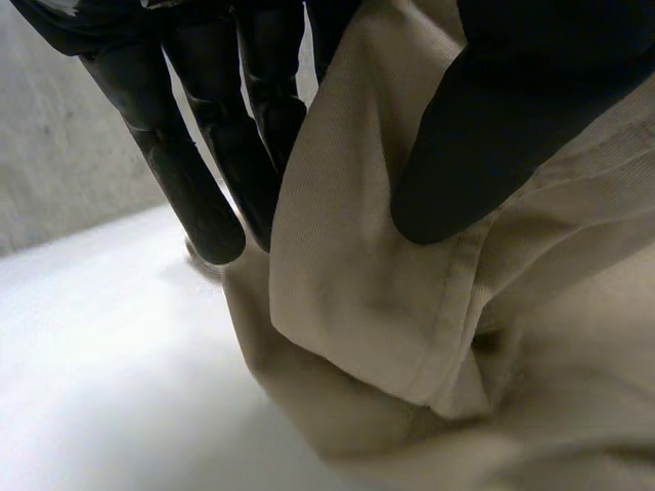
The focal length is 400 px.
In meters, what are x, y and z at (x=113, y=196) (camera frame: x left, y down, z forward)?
(0.347, -0.084, 0.643)

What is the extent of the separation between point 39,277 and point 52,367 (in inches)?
8.89

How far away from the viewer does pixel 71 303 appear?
353 millimetres

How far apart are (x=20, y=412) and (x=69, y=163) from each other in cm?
47.7

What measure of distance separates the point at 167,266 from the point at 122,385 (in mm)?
182

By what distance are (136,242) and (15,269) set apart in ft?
0.474

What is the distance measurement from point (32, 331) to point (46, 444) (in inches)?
5.96

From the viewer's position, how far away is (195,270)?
37.8 cm

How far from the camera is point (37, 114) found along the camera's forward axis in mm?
554

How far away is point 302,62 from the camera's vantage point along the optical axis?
88.6 cm

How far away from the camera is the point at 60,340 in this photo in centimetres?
29.4

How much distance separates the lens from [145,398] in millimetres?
223

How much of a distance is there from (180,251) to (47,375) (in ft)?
0.665

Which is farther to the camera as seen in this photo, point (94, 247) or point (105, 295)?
point (94, 247)

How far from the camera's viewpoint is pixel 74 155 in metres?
0.595

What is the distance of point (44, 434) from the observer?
0.205 meters

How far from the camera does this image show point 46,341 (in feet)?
0.970

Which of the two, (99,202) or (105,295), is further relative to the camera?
(99,202)

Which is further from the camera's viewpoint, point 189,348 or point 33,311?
point 33,311

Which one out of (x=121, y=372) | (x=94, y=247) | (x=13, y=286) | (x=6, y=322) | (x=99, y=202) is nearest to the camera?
(x=121, y=372)

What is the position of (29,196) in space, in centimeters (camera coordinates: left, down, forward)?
(42.2, -7.4, 56.2)

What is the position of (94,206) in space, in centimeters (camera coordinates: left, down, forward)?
(36.6, -6.7, 62.5)

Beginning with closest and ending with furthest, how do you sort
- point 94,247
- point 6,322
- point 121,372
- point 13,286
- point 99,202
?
point 121,372 < point 6,322 < point 13,286 < point 94,247 < point 99,202
